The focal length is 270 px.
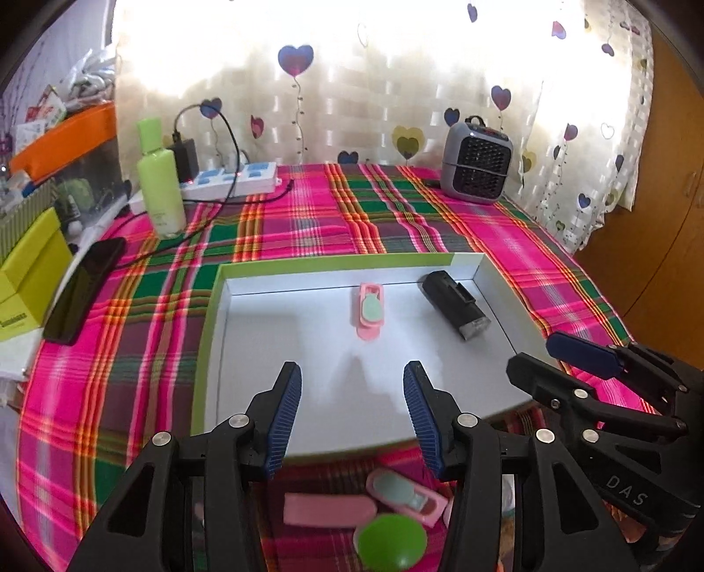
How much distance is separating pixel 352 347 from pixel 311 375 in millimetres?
37

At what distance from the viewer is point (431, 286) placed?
0.229m

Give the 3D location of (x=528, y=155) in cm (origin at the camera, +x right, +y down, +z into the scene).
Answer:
(45.3, -36.9, 51.6)

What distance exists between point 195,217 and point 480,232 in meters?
0.390

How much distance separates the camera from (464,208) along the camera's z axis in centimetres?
38.3

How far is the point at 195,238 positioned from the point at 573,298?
472 mm

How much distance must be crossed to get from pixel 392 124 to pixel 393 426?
535mm

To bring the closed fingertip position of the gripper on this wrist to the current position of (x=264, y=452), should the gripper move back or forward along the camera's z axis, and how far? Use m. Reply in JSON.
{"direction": "back", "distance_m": 0.063}

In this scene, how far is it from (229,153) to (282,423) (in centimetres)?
54.1

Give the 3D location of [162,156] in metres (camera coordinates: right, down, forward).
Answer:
(-0.208, -0.157, 0.213)

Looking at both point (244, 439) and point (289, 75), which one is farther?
point (289, 75)

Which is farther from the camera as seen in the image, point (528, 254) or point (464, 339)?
point (528, 254)

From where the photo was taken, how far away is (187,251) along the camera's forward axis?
26.0cm

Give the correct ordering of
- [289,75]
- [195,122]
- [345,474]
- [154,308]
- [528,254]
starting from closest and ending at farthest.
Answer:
[345,474] < [154,308] < [528,254] < [289,75] < [195,122]

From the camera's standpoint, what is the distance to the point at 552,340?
0.139m

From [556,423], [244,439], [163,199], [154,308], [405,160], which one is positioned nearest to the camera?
[244,439]

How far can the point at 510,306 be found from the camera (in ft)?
0.674

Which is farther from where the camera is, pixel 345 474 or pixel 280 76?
pixel 280 76

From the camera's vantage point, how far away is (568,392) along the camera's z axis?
0.089 meters

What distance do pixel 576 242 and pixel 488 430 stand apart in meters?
0.981

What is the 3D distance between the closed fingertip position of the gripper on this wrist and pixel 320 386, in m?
0.052

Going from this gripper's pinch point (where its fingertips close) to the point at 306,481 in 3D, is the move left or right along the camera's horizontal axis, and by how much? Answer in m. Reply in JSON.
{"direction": "left", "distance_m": 0.026}

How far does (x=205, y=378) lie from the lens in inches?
5.56

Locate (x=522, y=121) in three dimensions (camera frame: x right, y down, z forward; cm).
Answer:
(37.9, -39.6, 41.7)

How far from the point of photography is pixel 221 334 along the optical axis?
0.599 ft

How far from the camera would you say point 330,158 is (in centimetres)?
47.2

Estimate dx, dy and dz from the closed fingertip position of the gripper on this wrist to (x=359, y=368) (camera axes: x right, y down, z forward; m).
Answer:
(0.005, 0.014, 0.054)
